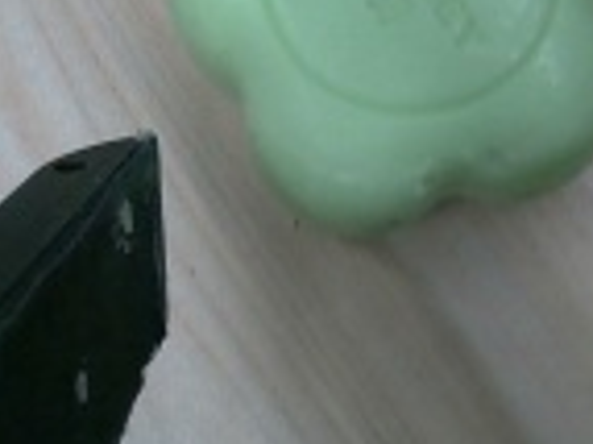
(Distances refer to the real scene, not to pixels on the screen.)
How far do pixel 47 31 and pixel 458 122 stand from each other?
77mm

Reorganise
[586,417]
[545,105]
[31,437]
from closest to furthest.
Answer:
[31,437]
[545,105]
[586,417]

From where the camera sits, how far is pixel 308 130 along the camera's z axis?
4.51 inches

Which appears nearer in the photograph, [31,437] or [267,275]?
[31,437]

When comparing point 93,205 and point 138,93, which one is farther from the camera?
point 138,93

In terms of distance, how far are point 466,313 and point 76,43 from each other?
0.257 ft

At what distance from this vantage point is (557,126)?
11.3 centimetres

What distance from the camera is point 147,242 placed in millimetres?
94

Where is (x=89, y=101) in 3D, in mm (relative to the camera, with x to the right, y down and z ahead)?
(-34, -20, 153)

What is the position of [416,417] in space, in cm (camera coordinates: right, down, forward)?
(1.9, 3.0, 14.4)

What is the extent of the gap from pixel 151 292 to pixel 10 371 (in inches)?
1.05

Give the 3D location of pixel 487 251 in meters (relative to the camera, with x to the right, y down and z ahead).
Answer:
(0.031, 0.005, 0.145)

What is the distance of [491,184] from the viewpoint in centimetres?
11.9

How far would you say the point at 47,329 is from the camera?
0.074 metres

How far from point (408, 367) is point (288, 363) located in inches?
0.74

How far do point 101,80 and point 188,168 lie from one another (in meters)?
0.021

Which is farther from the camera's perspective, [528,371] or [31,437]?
[528,371]

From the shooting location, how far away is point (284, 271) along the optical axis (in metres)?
0.147

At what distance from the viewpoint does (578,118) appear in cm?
11.3

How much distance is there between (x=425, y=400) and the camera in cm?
14.4

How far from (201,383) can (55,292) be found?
75 millimetres

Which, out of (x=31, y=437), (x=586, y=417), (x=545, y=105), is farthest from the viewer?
(x=586, y=417)

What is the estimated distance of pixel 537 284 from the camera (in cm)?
14.4
